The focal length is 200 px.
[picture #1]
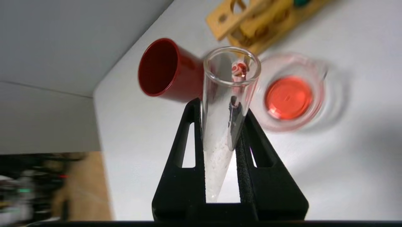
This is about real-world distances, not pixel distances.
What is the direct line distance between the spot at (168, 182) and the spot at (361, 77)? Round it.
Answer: 24cm
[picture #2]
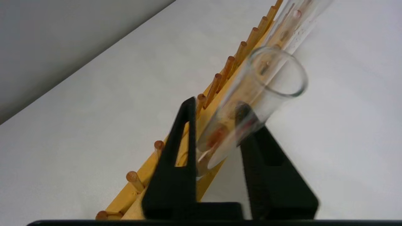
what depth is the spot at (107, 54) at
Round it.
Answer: 29cm
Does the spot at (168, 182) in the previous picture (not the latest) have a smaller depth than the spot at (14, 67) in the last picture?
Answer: yep
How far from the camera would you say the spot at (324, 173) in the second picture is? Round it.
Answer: 24cm
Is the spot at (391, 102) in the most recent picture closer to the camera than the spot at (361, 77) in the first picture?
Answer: nope
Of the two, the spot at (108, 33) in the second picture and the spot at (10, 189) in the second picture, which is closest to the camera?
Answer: the spot at (10, 189) in the second picture
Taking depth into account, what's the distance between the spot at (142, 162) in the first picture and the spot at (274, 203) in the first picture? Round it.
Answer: 37cm
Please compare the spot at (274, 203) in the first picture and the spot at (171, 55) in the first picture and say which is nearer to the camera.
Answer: the spot at (274, 203) in the first picture
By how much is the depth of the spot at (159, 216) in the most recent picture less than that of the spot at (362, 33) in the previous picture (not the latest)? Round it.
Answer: 15cm
